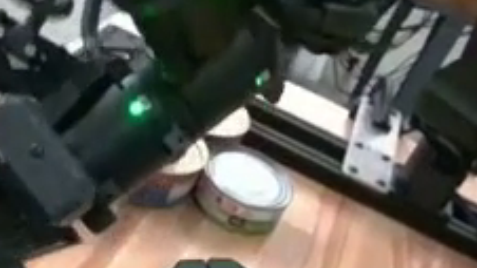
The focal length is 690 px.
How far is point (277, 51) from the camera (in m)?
0.33
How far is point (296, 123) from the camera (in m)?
0.75
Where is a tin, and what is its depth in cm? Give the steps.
Pixel: (245, 190)
Edges: (205, 173), (284, 212)
Apparent span = √((284 − 205)² + (212 − 173)²) = 88 px
Actual span ≈ 7.7 cm
Distance = focal length × actual span ÷ apparent span = 690 × 7.7 ÷ 88 = 60.4 cm
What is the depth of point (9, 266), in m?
0.33
